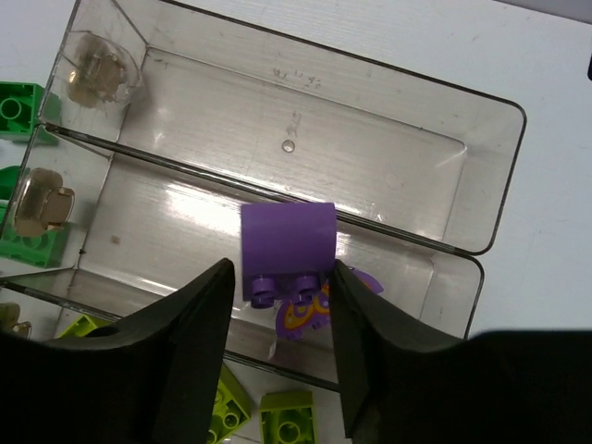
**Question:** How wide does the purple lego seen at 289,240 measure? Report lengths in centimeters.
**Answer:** Maybe 3.5 centimetres.

